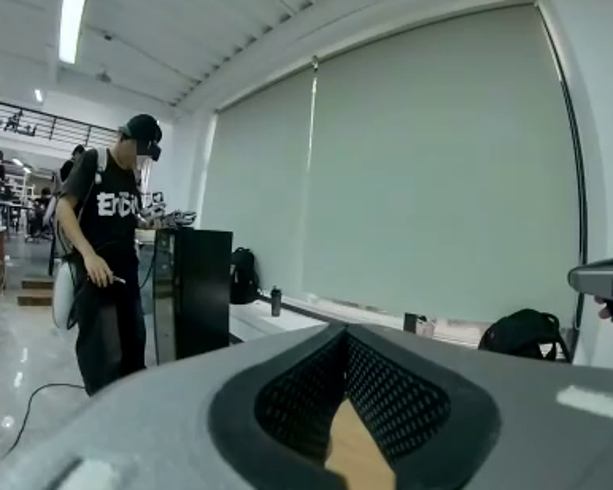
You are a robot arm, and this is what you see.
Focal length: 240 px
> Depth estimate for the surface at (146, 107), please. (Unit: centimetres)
Approx. 292.4 cm
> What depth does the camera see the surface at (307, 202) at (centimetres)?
Approx. 177.9 cm
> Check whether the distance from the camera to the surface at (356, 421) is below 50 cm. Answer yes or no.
No
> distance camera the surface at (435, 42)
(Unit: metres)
Approx. 1.060 m
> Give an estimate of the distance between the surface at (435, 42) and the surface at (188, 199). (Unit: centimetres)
Approx. 295.2 cm
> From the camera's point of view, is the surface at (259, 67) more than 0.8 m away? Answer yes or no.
Yes
